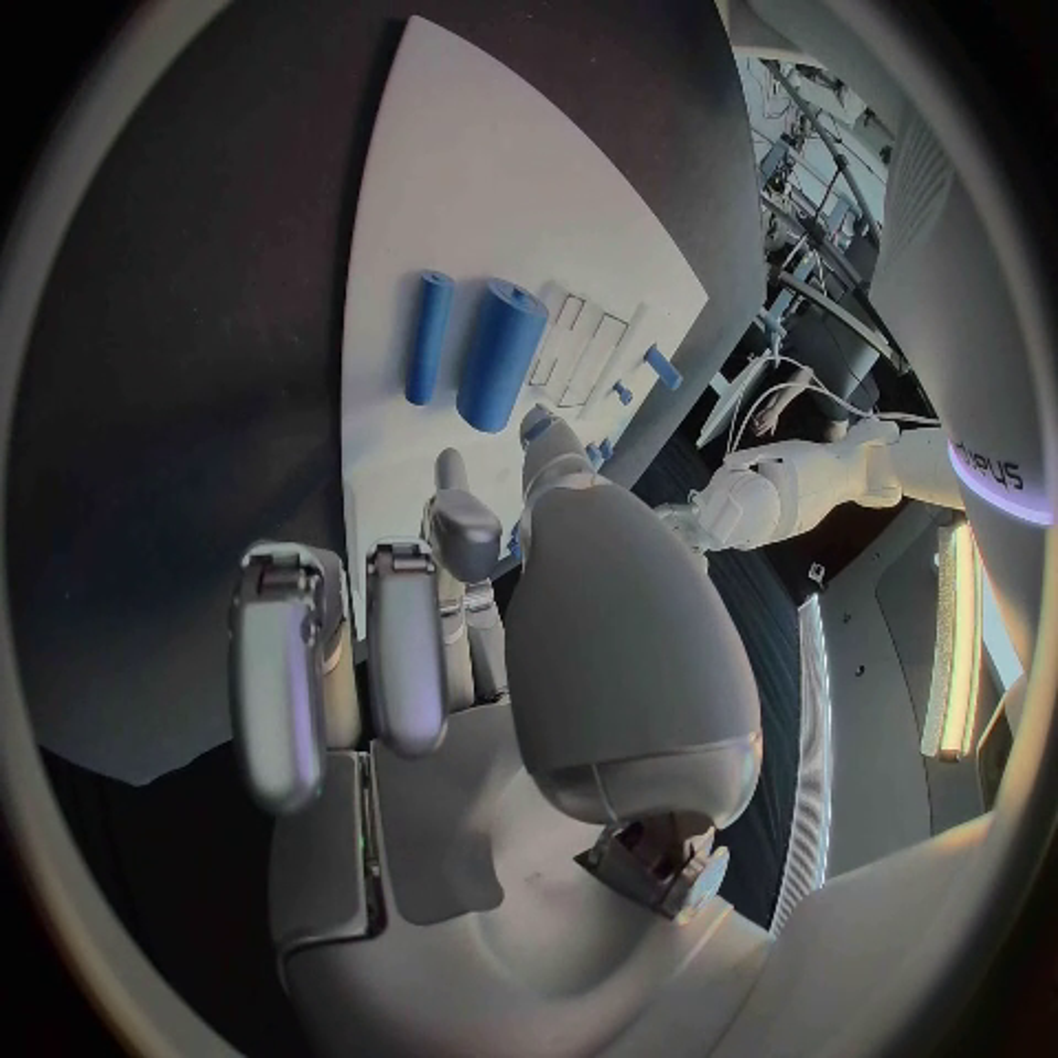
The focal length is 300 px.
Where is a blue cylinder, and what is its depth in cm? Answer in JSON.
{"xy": [512, 320], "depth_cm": 11.9}
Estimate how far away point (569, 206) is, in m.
0.118
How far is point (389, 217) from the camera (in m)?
0.080
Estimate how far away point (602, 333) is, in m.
0.188
